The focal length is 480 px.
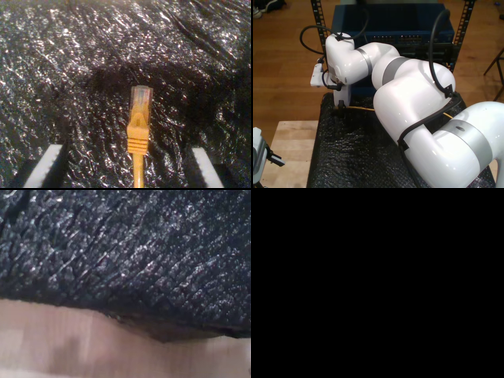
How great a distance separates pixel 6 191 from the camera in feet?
0.758

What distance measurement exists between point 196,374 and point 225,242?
0.117m

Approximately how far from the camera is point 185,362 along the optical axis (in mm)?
324

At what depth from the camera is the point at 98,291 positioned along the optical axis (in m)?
0.229

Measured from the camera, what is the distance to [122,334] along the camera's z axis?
322 millimetres

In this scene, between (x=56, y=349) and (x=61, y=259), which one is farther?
(x=56, y=349)

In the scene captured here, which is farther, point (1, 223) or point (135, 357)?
point (135, 357)

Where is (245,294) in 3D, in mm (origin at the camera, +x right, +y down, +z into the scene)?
(58, 5, 234)

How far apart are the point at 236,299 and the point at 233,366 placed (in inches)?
4.23

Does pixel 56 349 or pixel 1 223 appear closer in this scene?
pixel 1 223

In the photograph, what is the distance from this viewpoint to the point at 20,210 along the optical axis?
23.0 cm

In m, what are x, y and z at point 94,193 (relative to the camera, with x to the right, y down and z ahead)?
(-0.015, -0.044, 0.236)

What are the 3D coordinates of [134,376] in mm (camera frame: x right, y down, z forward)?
(6, 60, 317)

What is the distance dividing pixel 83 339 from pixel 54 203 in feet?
0.374

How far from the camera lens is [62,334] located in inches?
12.48

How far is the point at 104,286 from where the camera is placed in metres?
0.229

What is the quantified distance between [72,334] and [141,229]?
0.111 meters

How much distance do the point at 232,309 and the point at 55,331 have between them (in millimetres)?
129

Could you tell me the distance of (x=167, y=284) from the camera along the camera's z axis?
0.230 meters

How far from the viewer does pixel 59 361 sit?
0.313 m
